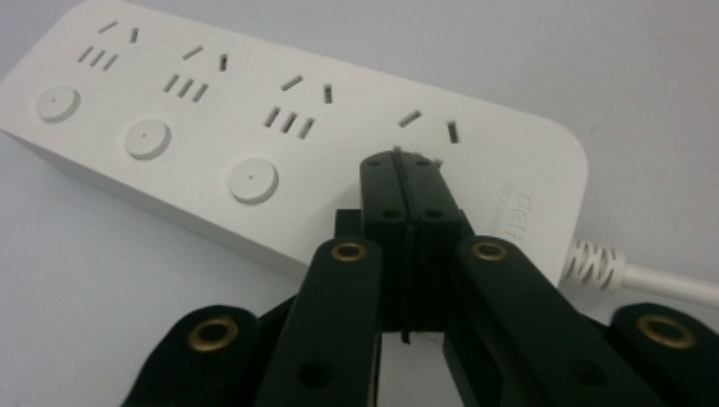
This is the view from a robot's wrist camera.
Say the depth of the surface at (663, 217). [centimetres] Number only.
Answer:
13.5
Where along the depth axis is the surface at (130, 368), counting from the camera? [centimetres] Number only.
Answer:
13.6
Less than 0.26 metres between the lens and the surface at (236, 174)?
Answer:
Yes
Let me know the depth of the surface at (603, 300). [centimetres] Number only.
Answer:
13.0
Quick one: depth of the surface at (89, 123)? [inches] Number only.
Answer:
5.7
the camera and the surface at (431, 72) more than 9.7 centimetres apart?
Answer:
Yes
